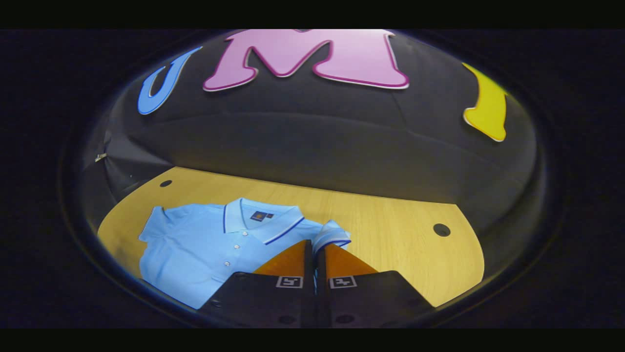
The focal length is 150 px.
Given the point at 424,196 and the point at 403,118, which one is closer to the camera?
the point at 403,118

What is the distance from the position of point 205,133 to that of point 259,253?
0.377 meters

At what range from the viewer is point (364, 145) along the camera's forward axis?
11.04 inches

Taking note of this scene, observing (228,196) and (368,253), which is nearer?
(368,253)

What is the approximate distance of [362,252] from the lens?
24.5cm

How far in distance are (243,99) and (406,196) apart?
1.667 ft

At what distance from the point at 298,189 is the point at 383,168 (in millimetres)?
239

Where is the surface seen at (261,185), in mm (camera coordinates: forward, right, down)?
(422, -151, -7)

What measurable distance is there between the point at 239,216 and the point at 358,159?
0.290 m

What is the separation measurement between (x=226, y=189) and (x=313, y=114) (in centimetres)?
33.0

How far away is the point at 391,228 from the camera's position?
0.300 meters

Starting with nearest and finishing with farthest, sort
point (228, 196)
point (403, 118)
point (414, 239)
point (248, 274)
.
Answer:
1. point (248, 274)
2. point (403, 118)
3. point (414, 239)
4. point (228, 196)

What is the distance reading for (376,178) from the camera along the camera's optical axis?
0.348 metres

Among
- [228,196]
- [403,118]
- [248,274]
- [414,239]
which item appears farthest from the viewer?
[228,196]

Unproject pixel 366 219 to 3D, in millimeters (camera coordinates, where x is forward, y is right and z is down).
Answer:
(329, 128, 86)

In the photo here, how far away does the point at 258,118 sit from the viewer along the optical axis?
25.9cm

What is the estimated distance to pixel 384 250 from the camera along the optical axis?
0.245 meters

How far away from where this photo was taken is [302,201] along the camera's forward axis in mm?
378

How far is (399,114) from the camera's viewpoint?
0.198 m

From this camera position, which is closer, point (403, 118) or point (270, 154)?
point (403, 118)

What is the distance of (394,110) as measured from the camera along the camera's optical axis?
0.635ft

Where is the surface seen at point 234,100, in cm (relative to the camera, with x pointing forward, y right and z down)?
(21.8, -16.5, -20.7)

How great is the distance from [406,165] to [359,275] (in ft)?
1.045
